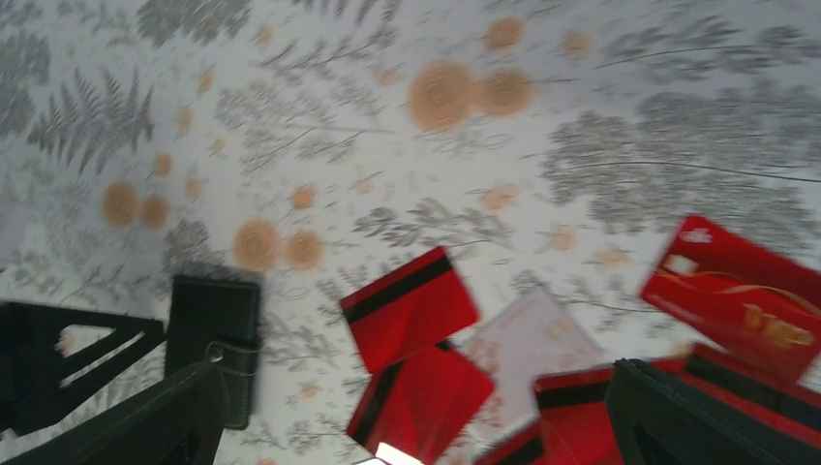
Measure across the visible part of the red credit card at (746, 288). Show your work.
Actual size ≈ 5.5 cm
Opposite edges: (719, 343), (766, 250)
Size in the image = sqrt((766 - 719)^2 + (343 - 250)^2) = 104 px
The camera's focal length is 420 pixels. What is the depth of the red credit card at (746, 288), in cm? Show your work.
Depth = focal length * actual size / size in the image = 420 * 5.5 / 104 = 22.2 cm
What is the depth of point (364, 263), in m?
0.284
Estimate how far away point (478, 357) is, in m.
0.256
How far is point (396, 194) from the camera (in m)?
0.280
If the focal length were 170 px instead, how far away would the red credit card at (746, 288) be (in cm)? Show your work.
Depth = focal length * actual size / size in the image = 170 * 5.5 / 104 = 9.0 cm
